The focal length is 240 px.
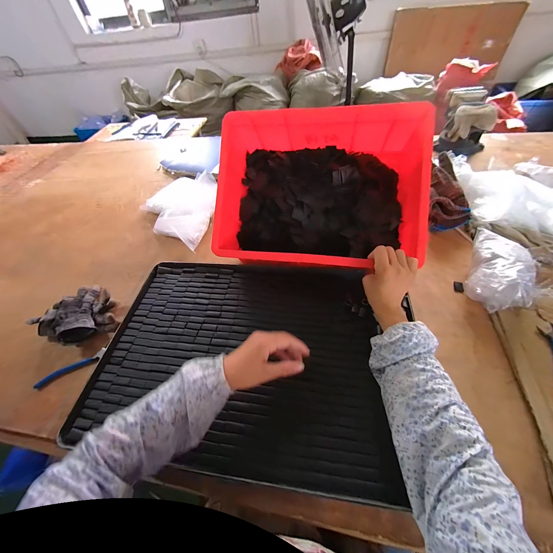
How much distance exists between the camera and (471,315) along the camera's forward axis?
0.482m

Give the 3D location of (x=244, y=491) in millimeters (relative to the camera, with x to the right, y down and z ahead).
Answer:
(-48, 331, 373)

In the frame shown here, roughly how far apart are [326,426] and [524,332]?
39.6 centimetres

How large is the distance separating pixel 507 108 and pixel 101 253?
8.796ft

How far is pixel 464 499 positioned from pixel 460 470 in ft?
0.092

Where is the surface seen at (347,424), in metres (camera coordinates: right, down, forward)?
(0.114, 0.235, 0.386)

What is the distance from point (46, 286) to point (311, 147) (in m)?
0.768

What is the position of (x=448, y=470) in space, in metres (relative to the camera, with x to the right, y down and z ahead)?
(0.191, 0.215, 0.269)

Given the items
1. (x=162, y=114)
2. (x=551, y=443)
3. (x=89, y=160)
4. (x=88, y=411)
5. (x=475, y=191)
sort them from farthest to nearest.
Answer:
(x=162, y=114) → (x=89, y=160) → (x=475, y=191) → (x=88, y=411) → (x=551, y=443)

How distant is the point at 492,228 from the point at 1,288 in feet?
4.226

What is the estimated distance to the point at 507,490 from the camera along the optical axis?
252mm

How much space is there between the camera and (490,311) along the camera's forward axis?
46.9cm

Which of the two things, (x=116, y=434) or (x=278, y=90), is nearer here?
(x=116, y=434)

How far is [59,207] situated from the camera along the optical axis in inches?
35.51

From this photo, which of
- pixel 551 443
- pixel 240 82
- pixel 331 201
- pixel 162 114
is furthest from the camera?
pixel 162 114

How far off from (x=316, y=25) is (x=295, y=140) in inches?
56.03

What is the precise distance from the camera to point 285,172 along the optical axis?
1.850 feet

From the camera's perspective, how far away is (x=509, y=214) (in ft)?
1.974

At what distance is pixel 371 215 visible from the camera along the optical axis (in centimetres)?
53.4

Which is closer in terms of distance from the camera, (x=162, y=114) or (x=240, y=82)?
(x=240, y=82)

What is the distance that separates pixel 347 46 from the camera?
4.808 ft

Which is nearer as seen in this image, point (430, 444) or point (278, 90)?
point (430, 444)

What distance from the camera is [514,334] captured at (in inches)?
17.32
